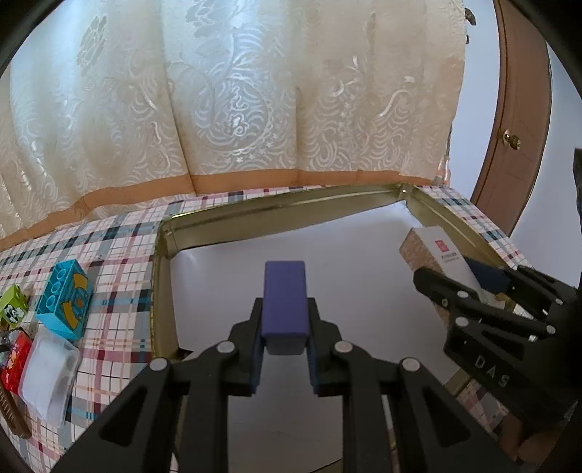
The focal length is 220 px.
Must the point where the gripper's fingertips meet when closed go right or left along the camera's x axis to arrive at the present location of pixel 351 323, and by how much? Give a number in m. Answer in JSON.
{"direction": "right", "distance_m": 0.049}

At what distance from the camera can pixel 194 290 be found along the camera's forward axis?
0.530 ft

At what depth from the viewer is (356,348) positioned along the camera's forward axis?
0.08 metres

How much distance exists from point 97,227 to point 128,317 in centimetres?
18.1

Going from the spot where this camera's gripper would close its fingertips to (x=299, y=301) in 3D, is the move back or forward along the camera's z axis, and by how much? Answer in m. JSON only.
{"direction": "back", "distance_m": 0.037}

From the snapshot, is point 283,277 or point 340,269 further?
point 340,269

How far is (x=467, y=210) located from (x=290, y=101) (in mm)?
382

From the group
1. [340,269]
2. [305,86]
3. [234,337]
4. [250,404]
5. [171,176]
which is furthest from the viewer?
[171,176]

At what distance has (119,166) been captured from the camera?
0.23 metres

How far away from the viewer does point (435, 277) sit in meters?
0.12

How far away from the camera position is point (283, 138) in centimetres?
26.0

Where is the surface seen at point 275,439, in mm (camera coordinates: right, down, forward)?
(-5, 107, 91)

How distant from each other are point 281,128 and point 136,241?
22.1 cm

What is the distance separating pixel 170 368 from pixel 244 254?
13.7 centimetres

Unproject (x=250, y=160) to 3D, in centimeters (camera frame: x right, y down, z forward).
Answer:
(-4.5, -11.6, 27.3)

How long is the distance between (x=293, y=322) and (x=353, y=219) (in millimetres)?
183

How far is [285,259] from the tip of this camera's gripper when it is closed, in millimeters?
70

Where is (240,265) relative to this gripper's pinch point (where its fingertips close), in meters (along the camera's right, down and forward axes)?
(-0.037, -0.021, 0.055)

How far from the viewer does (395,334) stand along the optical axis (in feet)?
0.47

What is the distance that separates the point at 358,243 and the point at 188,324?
0.566 ft

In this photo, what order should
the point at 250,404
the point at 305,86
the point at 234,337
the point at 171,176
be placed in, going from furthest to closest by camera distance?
1. the point at 171,176
2. the point at 305,86
3. the point at 250,404
4. the point at 234,337

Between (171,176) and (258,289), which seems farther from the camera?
(171,176)

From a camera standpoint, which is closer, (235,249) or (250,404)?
(250,404)

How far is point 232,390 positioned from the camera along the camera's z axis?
6.5 cm

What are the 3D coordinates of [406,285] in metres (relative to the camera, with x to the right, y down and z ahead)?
(0.110, 0.033, 0.179)

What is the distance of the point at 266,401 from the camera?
4.28 inches

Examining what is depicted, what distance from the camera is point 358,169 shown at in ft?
1.05
